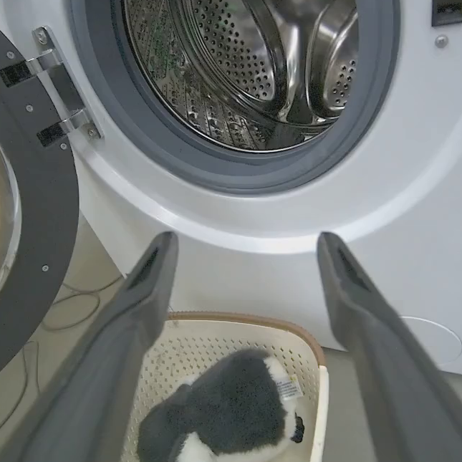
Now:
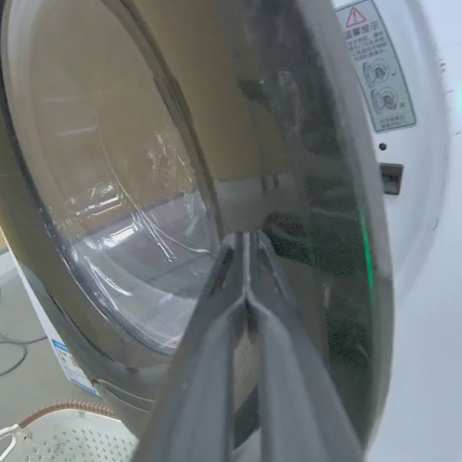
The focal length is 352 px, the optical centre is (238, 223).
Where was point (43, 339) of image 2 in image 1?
[110, 285]
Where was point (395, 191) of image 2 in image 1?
[461, 19]
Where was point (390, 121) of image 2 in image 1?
out of view
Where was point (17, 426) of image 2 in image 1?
hidden
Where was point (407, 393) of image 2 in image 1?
out of view
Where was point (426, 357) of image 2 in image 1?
out of view
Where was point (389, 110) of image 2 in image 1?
out of view
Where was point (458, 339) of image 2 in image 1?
out of view
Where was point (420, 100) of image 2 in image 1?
out of view
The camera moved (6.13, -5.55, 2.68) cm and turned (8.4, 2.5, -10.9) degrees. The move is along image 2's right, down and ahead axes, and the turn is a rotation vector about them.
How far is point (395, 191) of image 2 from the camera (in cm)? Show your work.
Same point in image 1: (461, 19)
Lens distortion: too large to triangulate
Depth by eye: about 24.2 cm
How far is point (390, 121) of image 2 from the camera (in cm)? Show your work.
Same point in image 1: out of view, so can't triangulate
Depth by eye: about 22.4 cm
